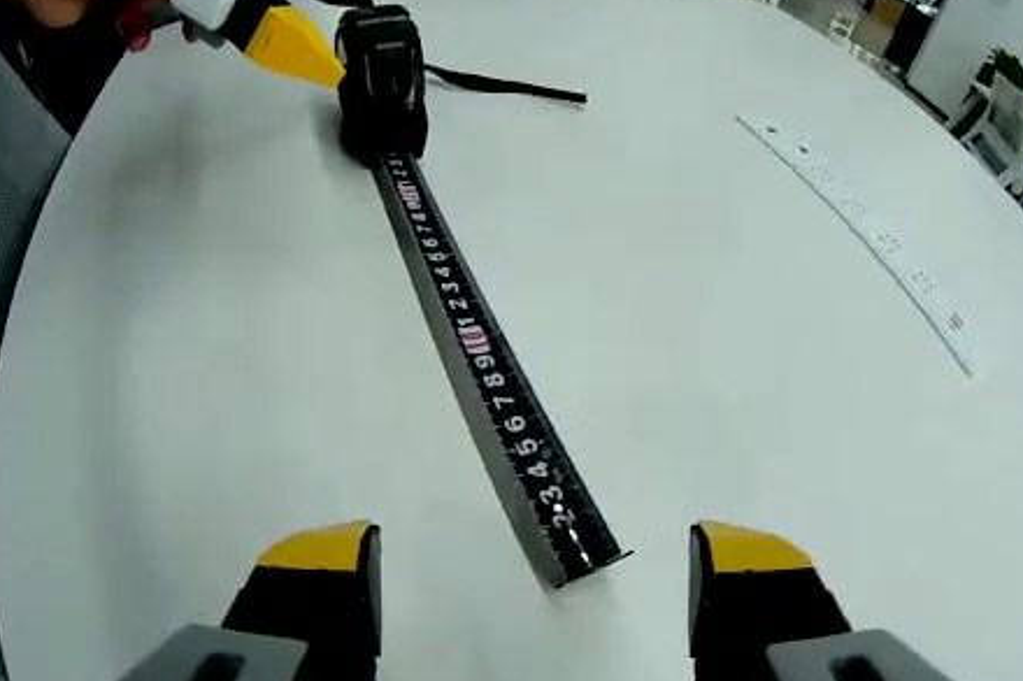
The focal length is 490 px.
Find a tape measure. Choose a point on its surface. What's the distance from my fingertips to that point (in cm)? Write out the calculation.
Where the fingertips would meet: pixel (555, 522), depth ≈ 12.5 cm
Tape measure: pixel (549, 507), depth ≈ 15.6 cm
Forward = object depth − fingertip depth = 15.6 − 12.5 = 3.1 cm
Right of the fingertips ≈ -0.1 cm
Down from the fingertips ≈ 0.9 cm
Straight-line distance = √(forward² + right² + down²) = √(3.1² + (-0.1)² + 0.9²) = 3.2 cm
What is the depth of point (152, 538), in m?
0.126
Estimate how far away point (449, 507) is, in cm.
16.4
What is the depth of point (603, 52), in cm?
44.2
